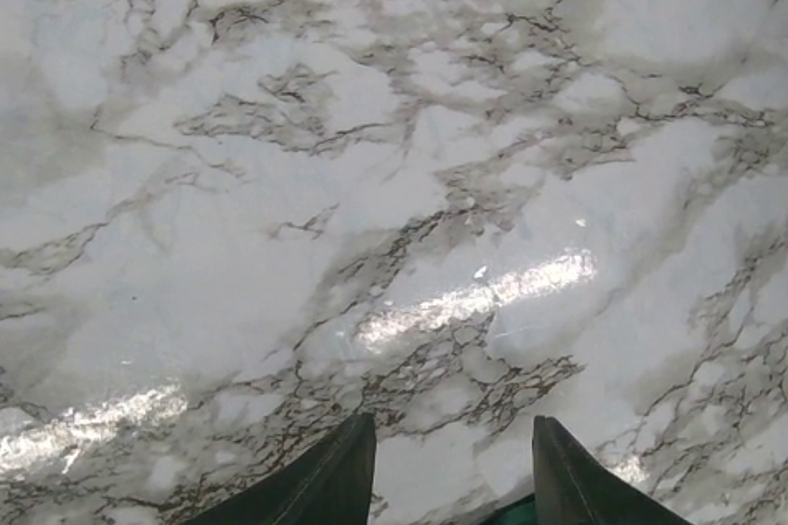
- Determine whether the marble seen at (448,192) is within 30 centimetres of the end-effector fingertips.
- yes
